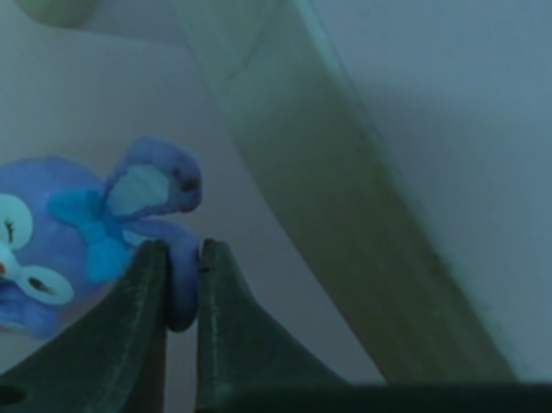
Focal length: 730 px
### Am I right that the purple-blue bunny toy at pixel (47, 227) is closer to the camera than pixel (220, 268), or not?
no

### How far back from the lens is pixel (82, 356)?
about 0.089 m

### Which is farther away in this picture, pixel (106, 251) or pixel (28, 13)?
pixel (28, 13)

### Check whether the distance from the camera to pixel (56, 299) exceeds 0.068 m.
yes

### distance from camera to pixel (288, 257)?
about 0.249 m

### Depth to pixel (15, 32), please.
about 0.210 m

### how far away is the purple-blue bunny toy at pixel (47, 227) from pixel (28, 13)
about 0.089 m

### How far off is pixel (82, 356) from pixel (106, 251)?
about 0.066 m

